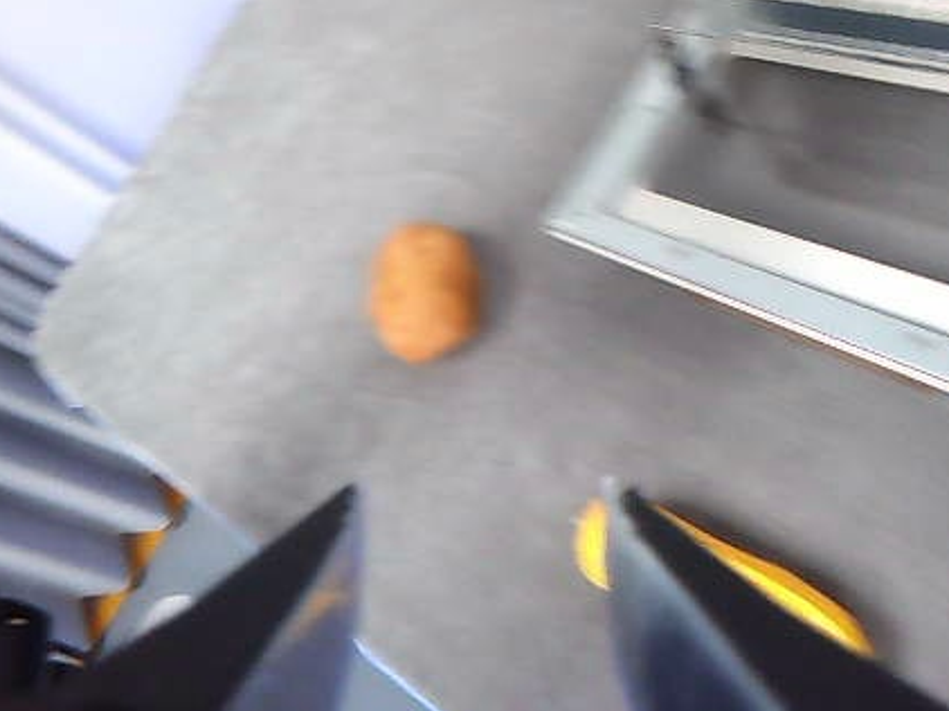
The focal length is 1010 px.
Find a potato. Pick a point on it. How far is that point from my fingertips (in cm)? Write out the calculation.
Where the fingertips would meet: pixel (496, 507), depth ≈ 13.4 cm
Potato: pixel (426, 291), depth ≈ 56.6 cm
Ahead = object depth − fingertip depth = 56.6 − 13.4 = 43.2 cm
Right of the fingertips ≈ -4.0 cm
Down from the fingertips ≈ -3.7 cm
Straight-line distance = √(ahead² + right² + down²) = √(43.2² + (-4.0)² + (-3.7)²) = 43.5 cm
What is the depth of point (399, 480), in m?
0.583
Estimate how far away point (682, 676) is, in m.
0.100
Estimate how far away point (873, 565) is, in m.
0.423
